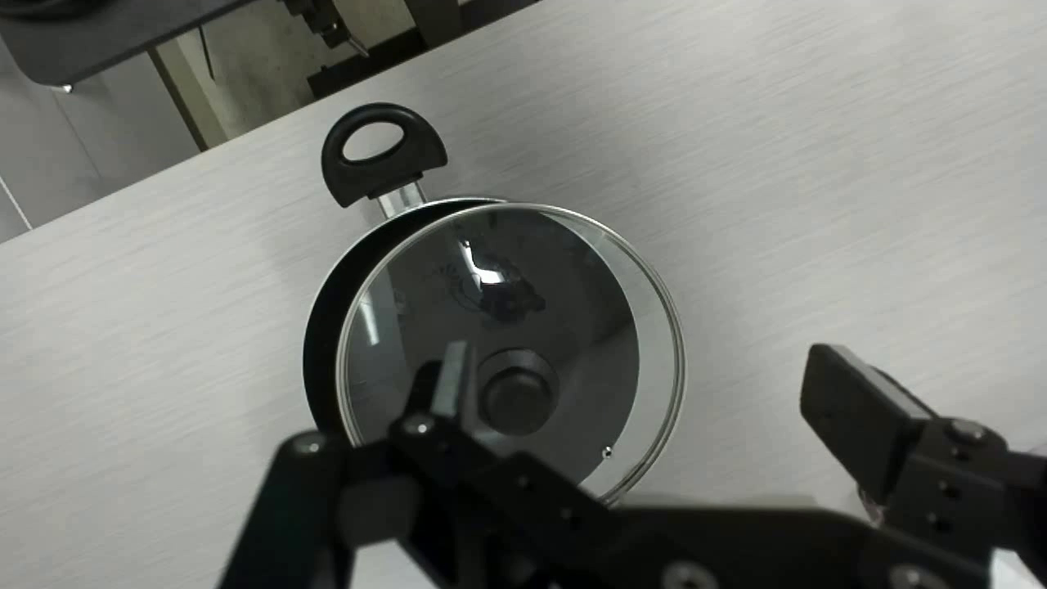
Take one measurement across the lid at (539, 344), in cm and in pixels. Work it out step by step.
Physical size ≈ 23.3 cm
Edge pixels: (352, 301), (683, 377)
Size in the image = √((683 - 352)² + (377 - 301)²) = 340 px
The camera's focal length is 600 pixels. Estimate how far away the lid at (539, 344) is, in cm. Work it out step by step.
Distance = focal length × physical size / size in the image = 600 × 23.3 / 340 = 41.1 cm
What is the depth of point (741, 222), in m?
0.53
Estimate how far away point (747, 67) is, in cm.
50.5
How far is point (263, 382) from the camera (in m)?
0.54
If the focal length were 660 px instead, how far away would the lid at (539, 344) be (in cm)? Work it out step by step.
Distance = focal length × physical size / size in the image = 660 × 23.3 / 340 = 45.2 cm
